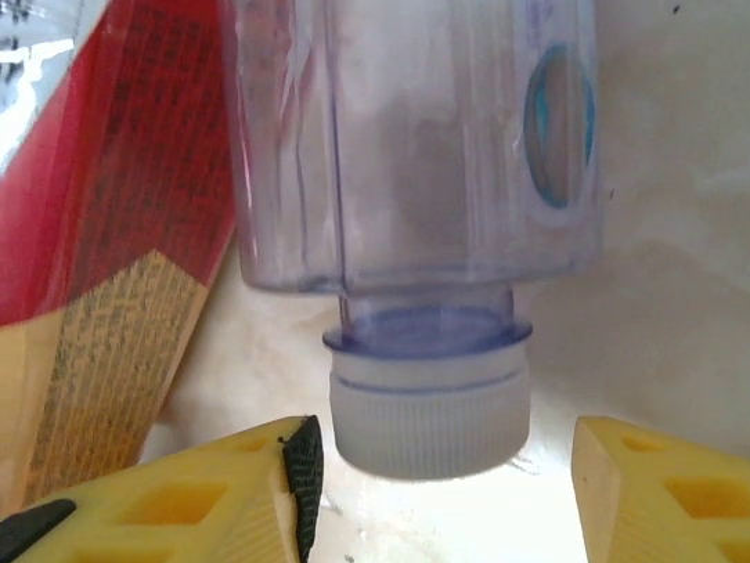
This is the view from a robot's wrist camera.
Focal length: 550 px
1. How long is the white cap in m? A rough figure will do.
about 0.03 m
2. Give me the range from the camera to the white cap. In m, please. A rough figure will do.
about 0.08 m
